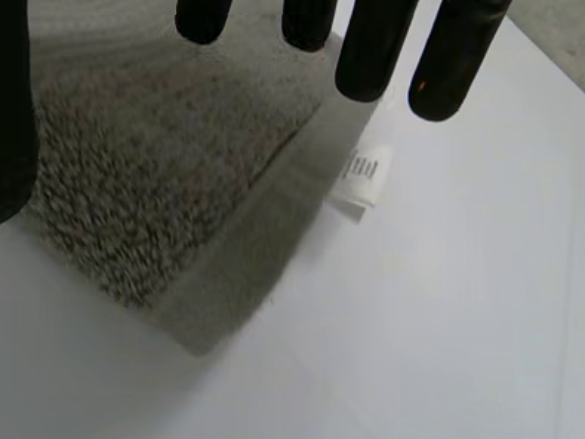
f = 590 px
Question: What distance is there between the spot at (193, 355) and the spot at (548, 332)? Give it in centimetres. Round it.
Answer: approximately 19 cm

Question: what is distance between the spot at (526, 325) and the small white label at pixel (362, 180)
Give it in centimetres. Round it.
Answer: approximately 10 cm

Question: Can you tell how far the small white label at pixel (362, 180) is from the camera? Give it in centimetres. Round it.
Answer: approximately 24 cm

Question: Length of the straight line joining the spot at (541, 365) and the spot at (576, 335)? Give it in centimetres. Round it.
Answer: approximately 5 cm

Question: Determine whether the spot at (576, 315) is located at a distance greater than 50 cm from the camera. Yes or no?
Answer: no

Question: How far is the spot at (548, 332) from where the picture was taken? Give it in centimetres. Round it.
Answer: approximately 28 cm

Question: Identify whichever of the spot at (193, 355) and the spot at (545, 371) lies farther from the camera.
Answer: the spot at (545, 371)

